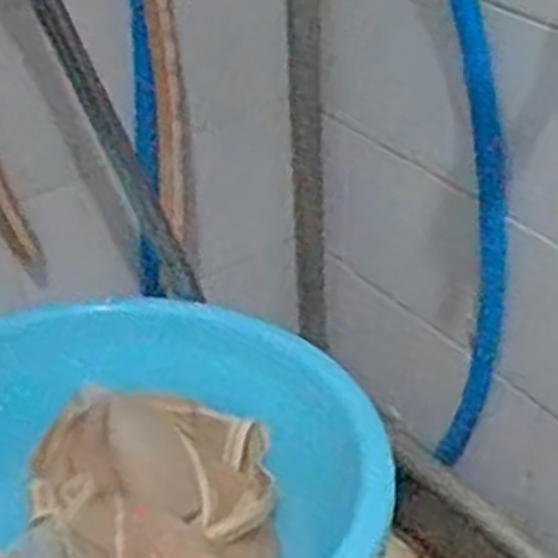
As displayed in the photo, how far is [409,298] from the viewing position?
0.865 metres

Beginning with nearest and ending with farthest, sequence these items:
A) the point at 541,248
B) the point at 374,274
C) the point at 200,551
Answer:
the point at 200,551 < the point at 541,248 < the point at 374,274

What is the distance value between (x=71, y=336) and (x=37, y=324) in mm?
27

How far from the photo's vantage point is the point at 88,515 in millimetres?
620

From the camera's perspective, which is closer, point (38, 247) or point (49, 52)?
point (49, 52)

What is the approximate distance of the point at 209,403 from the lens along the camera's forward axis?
0.728 meters

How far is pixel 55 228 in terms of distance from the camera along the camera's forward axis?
0.793 metres

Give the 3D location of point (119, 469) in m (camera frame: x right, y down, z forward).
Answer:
(-0.110, 0.131, 0.684)

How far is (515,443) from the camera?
82.4 centimetres

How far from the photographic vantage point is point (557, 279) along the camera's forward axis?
2.254ft

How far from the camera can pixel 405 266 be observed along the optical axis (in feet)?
2.820

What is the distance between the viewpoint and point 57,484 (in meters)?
0.667

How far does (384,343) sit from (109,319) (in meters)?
0.306

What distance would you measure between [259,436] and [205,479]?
0.059 metres

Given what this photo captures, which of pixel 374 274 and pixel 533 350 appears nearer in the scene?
pixel 533 350

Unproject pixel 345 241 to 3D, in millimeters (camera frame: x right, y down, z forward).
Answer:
(60, -34, 902)

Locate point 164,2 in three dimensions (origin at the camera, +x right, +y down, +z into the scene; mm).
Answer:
(-86, -207, 731)

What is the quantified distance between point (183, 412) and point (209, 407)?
20 mm

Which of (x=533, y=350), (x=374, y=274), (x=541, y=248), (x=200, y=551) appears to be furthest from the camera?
(x=374, y=274)

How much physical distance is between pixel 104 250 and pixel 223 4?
22.9 cm

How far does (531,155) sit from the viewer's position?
658 mm

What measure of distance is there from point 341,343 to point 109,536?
0.393 metres
